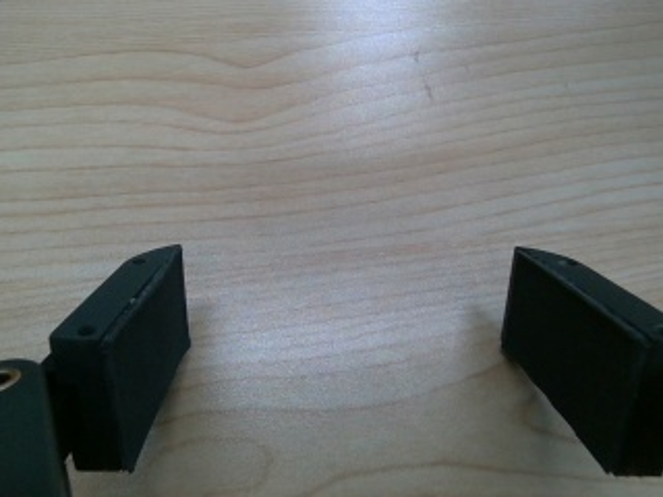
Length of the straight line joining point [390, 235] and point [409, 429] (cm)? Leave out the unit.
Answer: 4.9
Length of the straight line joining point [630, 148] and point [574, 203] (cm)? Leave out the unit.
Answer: 3.1
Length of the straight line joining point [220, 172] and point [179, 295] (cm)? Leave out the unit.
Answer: 5.2
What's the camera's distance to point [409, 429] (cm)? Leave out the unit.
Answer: 9.7
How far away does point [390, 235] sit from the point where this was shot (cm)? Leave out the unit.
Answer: 12.1
